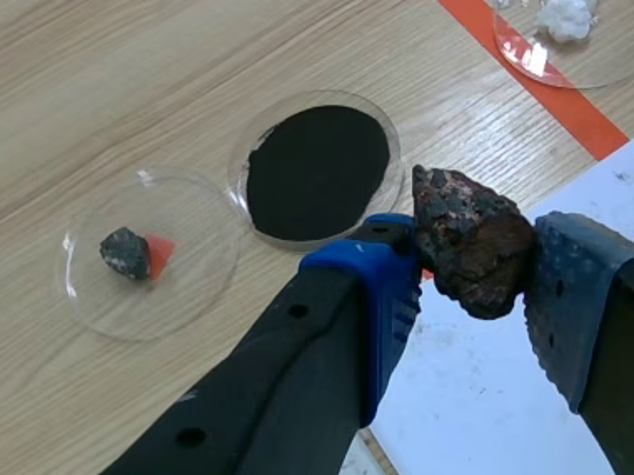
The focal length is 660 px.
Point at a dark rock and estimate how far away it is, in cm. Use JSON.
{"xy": [124, 249], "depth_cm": 31.1}
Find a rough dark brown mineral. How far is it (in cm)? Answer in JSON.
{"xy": [472, 235], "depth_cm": 14.2}
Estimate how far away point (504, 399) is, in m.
0.276
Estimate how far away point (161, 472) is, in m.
0.072
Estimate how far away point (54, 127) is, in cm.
37.6
